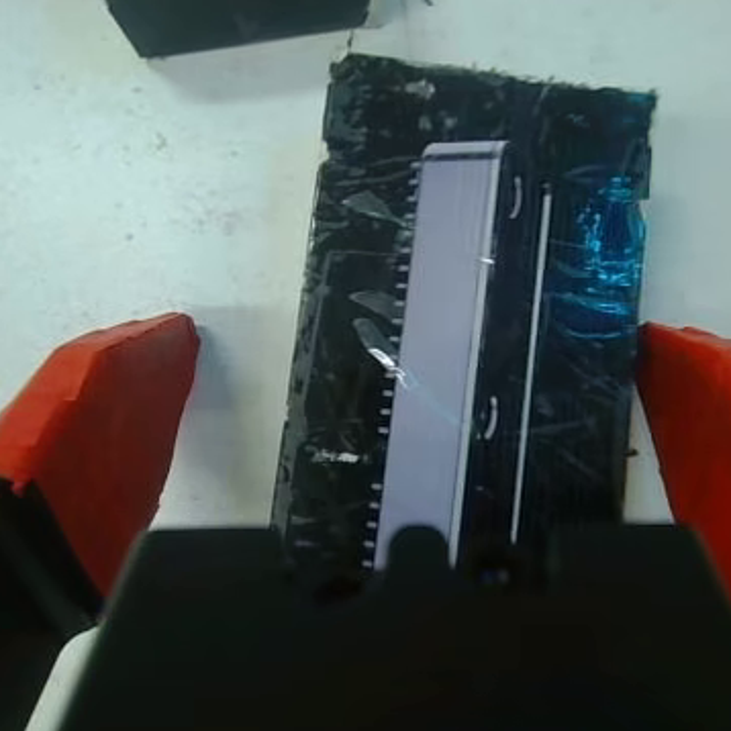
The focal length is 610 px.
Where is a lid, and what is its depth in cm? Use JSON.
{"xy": [464, 350], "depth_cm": 9.6}
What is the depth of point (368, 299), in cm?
9.7
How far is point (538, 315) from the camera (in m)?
0.097
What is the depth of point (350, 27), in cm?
12.6
